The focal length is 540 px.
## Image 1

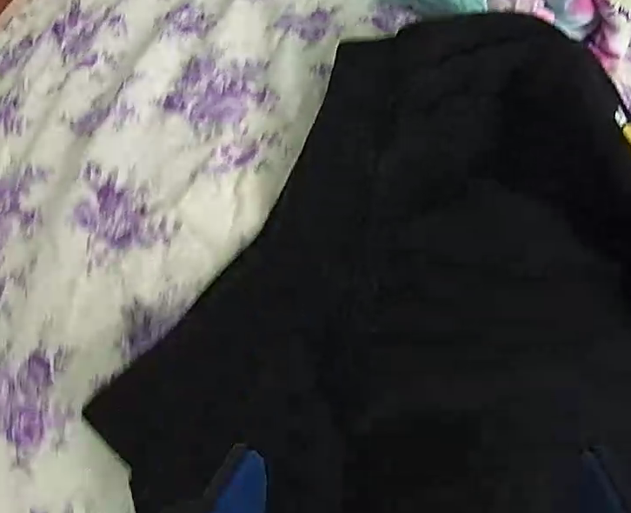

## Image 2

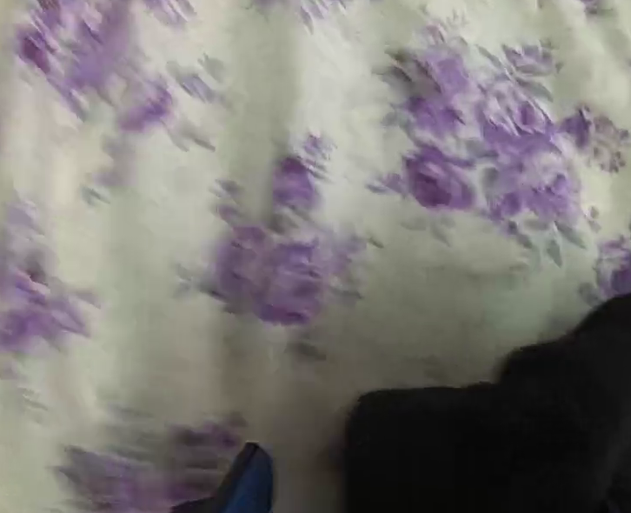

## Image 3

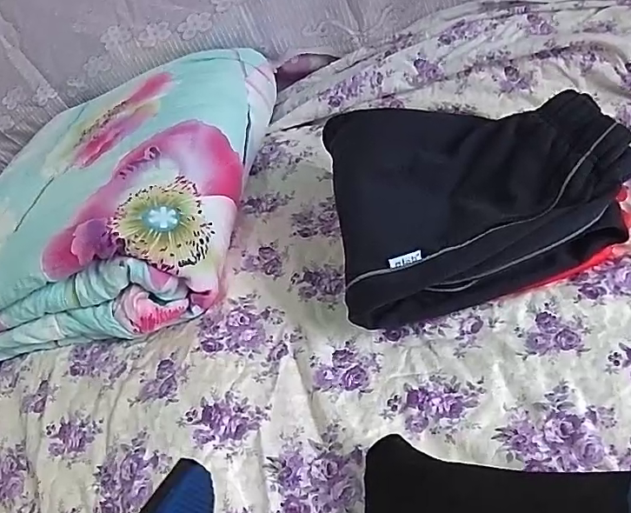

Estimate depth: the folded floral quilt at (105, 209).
18.9in

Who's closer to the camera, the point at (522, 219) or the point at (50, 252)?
the point at (522, 219)

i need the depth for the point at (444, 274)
15.0in

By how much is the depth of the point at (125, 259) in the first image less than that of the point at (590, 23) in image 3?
12.5in

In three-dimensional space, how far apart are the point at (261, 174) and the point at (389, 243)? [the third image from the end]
3.4in

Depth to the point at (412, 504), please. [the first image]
6.9in

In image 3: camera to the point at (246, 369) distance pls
16.7in

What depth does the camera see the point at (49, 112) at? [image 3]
31.1in

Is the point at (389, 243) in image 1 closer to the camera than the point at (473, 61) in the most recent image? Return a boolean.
true

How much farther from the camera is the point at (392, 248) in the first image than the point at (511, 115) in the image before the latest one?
3.1in

